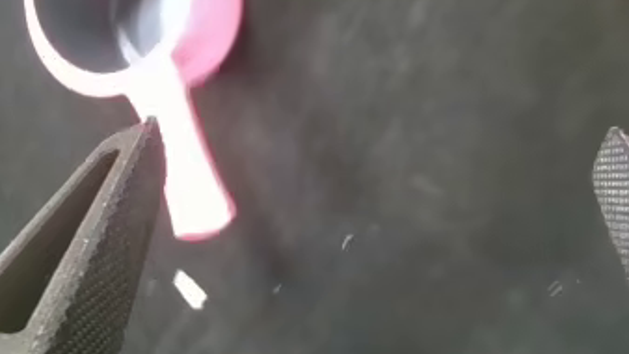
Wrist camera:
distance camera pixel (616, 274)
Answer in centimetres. Pixel (616, 274) has a depth from the camera of 23.7 centimetres.
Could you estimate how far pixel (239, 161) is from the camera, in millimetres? In camera coordinates, pixel (239, 161) has a depth of 303 millimetres.
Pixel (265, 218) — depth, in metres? Pixel (265, 218) sits 0.299 metres from the camera.
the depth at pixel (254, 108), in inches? Pixel (254, 108) lies at roughly 11.7 inches from the camera.
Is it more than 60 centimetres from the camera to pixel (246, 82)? no
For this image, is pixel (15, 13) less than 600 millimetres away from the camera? yes
